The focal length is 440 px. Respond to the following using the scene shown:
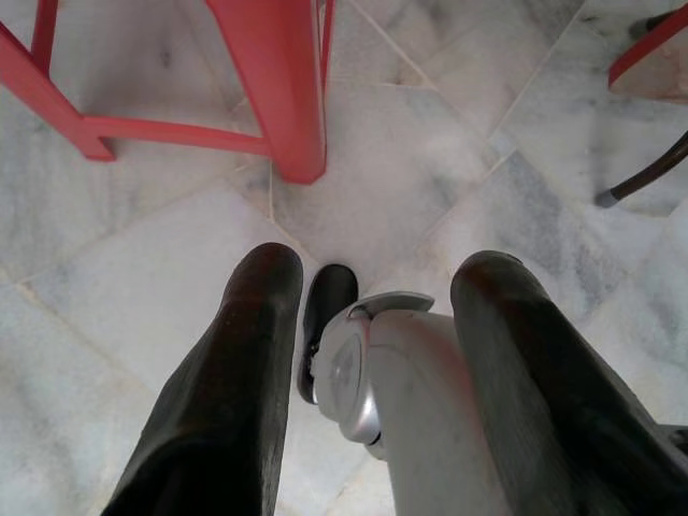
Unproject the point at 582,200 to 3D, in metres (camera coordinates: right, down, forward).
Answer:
(0.370, -0.091, 0.687)

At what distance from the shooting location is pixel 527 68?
2.237 ft

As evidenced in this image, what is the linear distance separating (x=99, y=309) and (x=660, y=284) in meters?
0.860

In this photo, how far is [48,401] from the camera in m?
0.605

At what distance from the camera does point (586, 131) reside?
2.263ft

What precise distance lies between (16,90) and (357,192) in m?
0.410

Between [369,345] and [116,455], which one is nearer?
[369,345]

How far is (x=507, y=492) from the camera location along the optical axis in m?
0.078

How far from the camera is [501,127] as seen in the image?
0.676 m

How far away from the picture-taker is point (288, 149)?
49.6 cm

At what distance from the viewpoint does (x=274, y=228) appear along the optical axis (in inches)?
25.07

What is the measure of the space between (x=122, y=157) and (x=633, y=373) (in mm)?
847

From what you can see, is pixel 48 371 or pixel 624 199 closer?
pixel 48 371

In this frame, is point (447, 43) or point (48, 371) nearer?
point (48, 371)

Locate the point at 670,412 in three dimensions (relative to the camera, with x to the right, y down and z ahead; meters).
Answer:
(0.519, 0.248, 0.700)

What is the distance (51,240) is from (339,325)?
497mm

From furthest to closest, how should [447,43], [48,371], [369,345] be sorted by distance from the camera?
[447,43], [48,371], [369,345]

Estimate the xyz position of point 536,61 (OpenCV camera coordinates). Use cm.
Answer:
(29.8, -30.9, 68.4)

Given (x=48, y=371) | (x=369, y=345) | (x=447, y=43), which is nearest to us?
(x=369, y=345)

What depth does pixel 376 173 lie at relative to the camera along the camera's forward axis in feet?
2.146

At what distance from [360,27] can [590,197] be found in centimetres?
44.5

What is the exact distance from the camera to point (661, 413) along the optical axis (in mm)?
697

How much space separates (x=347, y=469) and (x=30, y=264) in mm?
535
